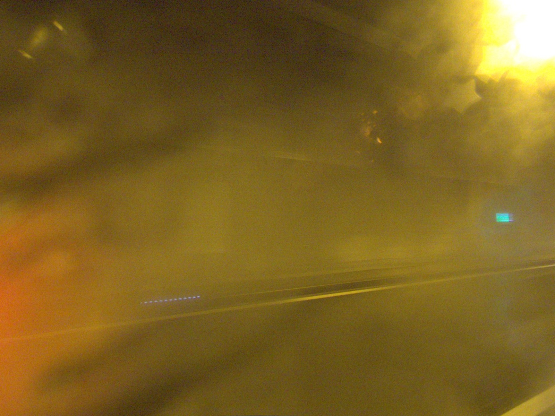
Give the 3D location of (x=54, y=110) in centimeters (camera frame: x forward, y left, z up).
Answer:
(522, 353, 148)

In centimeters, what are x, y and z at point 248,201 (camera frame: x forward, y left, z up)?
(721, 63, 13)

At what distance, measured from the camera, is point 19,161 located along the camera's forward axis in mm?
5013

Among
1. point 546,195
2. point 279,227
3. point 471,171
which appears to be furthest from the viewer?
point 546,195

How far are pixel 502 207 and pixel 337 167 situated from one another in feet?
28.1

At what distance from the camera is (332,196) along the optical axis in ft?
27.9

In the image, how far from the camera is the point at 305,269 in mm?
7840

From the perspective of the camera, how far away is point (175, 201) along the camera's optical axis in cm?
647

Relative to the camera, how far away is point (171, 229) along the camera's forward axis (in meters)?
6.61

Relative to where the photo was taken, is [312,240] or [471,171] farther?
[471,171]

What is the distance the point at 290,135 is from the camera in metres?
7.77

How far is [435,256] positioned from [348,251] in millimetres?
3648

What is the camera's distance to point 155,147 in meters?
6.13

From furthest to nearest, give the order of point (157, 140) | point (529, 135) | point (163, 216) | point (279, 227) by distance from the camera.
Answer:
1. point (529, 135)
2. point (279, 227)
3. point (163, 216)
4. point (157, 140)

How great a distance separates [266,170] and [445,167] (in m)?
6.73

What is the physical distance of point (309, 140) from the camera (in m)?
8.05

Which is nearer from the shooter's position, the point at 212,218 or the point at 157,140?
the point at 157,140

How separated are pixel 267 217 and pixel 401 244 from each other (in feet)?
14.6

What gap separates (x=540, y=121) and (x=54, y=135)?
15265mm

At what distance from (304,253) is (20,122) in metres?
5.84

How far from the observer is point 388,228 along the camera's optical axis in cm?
965

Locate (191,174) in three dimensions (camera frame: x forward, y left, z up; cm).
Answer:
(655, 167, 63)

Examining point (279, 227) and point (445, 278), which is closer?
point (279, 227)
